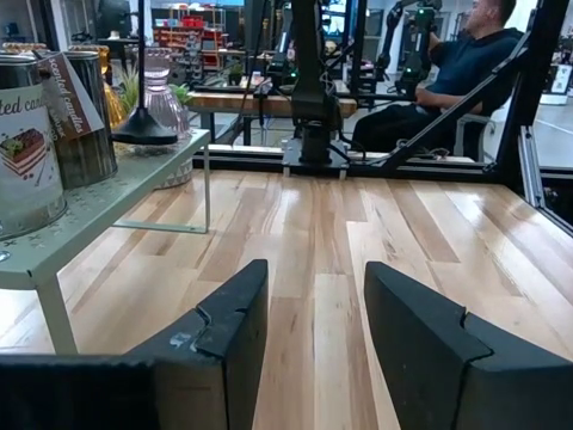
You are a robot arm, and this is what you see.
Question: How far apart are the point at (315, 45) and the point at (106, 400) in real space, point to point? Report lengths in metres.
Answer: I get 0.668 m.

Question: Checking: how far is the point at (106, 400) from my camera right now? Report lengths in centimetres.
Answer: Looks like 3.6 cm.

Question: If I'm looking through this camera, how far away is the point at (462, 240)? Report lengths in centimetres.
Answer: I'd say 52.4 cm.

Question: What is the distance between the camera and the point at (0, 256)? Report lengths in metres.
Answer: Roughly 0.193 m.

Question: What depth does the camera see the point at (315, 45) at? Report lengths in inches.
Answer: That's 24.9 in.

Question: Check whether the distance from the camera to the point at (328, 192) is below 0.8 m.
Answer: Yes.

